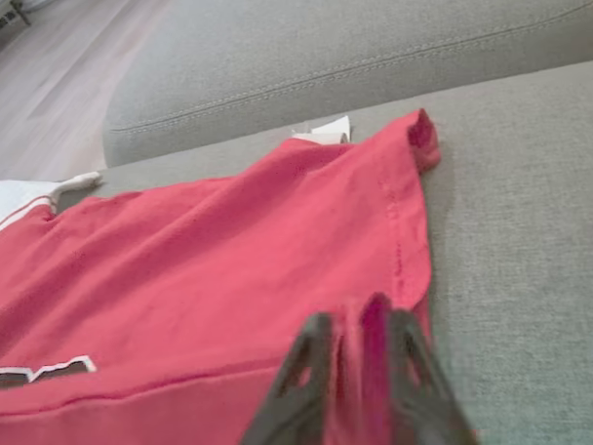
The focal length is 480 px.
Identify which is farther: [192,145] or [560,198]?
[192,145]

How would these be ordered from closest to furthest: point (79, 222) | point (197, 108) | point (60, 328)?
point (60, 328) → point (79, 222) → point (197, 108)

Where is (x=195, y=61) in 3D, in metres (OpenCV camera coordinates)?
(-0.100, -0.160, 0.527)

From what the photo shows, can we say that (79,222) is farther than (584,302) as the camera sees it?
Yes

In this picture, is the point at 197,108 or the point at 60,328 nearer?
the point at 60,328

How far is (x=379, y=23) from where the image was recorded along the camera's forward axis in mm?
445

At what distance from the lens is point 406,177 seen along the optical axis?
0.203 metres

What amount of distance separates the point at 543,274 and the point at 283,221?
4.53 inches

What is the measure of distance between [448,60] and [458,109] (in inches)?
6.35

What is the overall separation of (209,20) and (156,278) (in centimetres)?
42.4

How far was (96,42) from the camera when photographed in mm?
2152

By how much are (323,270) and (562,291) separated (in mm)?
89

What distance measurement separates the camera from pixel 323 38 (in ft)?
1.522

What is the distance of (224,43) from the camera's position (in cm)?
52.3

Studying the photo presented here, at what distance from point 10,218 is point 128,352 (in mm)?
192

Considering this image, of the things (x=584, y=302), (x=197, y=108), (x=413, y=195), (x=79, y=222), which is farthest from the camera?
(x=197, y=108)

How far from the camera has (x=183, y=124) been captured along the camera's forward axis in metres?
0.505

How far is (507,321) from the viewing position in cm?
15.5

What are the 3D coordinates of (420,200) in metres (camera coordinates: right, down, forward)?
(0.051, -0.009, 0.195)

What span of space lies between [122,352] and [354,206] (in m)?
0.114

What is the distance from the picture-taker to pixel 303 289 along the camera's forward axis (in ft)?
0.623

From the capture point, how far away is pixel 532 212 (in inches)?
7.39

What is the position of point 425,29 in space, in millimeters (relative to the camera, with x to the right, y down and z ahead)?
(111, -163, 422)
